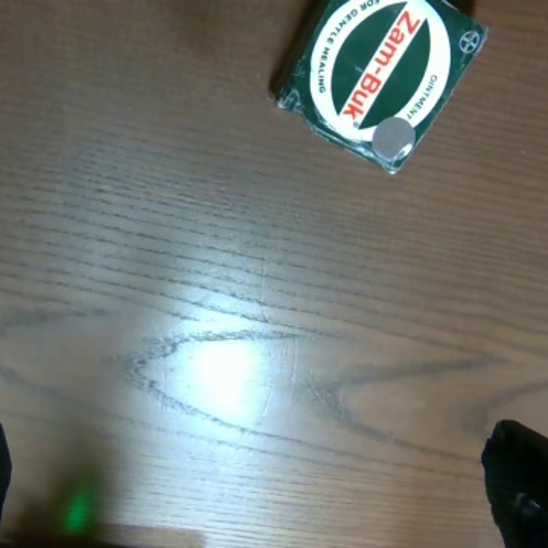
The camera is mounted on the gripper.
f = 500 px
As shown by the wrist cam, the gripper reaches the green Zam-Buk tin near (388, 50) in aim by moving up.
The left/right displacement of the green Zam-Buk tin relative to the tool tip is 5.6 cm to the right.
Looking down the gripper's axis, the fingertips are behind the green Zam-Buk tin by 13.5 cm.
